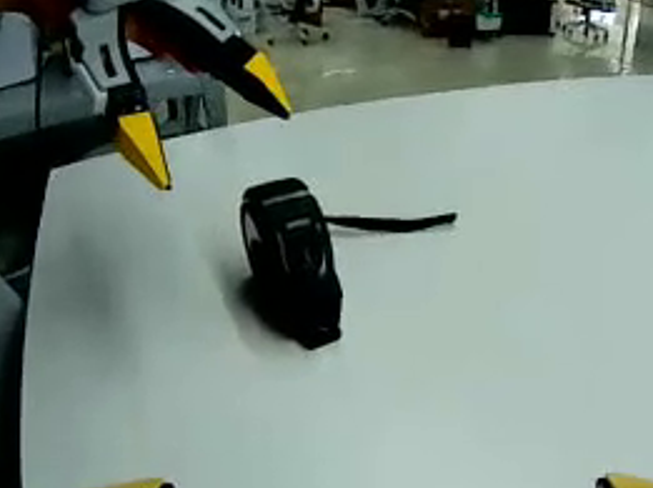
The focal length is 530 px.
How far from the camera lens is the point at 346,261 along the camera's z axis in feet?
1.378

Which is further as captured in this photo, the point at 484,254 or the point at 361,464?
the point at 484,254

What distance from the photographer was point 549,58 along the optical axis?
403.2cm

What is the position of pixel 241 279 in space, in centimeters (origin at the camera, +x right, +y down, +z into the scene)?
(-6.6, 2.7, 40.7)

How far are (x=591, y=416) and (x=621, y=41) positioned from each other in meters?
5.354

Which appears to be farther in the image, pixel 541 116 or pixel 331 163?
pixel 541 116

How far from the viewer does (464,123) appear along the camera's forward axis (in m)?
0.673

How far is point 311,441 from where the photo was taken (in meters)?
0.277

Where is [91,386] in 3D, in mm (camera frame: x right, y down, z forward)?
(-155, 92, 313)

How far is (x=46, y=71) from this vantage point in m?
1.252

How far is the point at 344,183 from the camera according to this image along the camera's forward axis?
53.1cm

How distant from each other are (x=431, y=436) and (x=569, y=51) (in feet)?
16.067

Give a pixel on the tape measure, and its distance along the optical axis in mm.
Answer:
[293,256], 326 mm

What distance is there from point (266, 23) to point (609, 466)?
4788 millimetres

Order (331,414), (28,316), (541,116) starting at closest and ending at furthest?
(331,414) → (28,316) → (541,116)

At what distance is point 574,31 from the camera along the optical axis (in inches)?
187.70

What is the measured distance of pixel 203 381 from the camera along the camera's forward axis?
1.043ft

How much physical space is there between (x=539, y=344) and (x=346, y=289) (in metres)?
0.145
